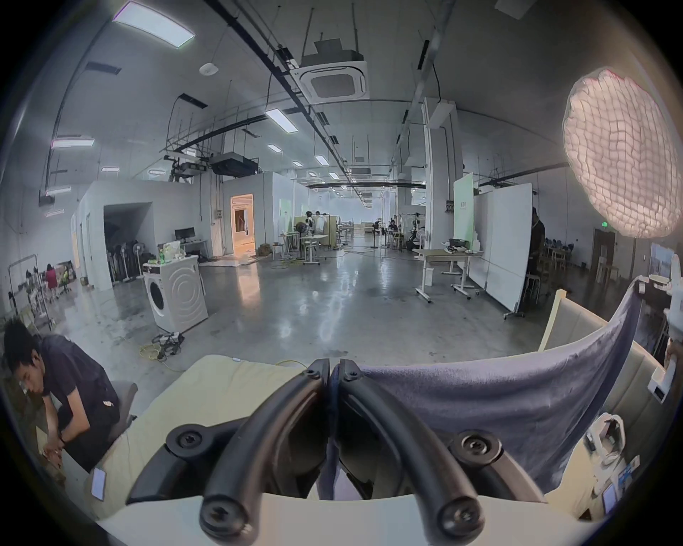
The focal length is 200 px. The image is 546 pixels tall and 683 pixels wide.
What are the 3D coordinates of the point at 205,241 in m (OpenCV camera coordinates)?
(-4.846, -1.144, 6.099)

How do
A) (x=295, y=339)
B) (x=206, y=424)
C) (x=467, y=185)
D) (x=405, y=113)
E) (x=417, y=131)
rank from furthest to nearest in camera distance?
(x=417, y=131) > (x=405, y=113) > (x=467, y=185) > (x=295, y=339) > (x=206, y=424)

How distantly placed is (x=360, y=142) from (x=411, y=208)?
3.06 m

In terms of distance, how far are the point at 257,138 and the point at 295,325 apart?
655.9 cm

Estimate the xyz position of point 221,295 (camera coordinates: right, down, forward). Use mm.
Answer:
(-2137, 390, 3170)

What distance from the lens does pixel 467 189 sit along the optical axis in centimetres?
322.1

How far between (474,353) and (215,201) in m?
8.08

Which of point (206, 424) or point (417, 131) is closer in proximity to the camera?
point (206, 424)

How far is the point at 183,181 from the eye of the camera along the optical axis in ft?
16.97

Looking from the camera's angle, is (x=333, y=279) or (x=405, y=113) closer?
(x=333, y=279)

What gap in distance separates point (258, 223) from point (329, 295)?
485.6 cm

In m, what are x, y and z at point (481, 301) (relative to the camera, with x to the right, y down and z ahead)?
(2.249, 0.439, 2.739)

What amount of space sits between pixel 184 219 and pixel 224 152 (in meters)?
2.68

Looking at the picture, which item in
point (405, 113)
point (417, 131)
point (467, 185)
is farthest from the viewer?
point (417, 131)

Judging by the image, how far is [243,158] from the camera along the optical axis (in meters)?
5.38

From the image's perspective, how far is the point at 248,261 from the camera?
5.83 metres

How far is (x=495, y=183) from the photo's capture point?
4.82 metres

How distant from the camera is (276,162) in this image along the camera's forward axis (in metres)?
6.59

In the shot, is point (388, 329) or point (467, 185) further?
point (467, 185)

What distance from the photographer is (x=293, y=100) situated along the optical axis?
2.87 m

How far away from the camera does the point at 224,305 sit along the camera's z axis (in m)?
2.76

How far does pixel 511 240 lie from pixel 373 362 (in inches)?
101.69

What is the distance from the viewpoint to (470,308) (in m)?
2.53
